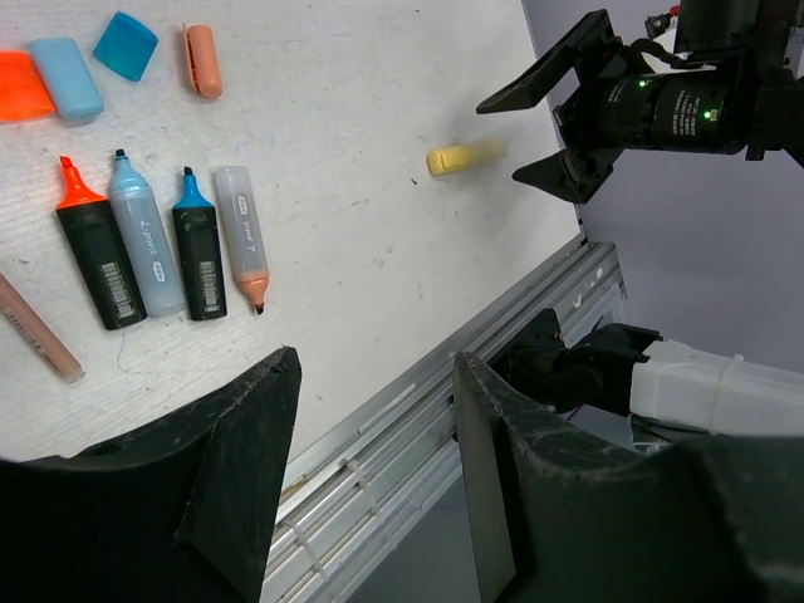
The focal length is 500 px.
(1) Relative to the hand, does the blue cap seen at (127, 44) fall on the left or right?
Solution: left
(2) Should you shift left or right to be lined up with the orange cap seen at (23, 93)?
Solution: left
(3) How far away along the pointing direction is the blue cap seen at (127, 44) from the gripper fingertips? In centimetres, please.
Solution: 22.4 cm
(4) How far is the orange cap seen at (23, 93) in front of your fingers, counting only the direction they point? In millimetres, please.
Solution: 167 mm
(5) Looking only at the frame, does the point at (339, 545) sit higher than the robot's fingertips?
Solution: no
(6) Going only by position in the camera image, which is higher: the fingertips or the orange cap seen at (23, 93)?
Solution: the orange cap seen at (23, 93)
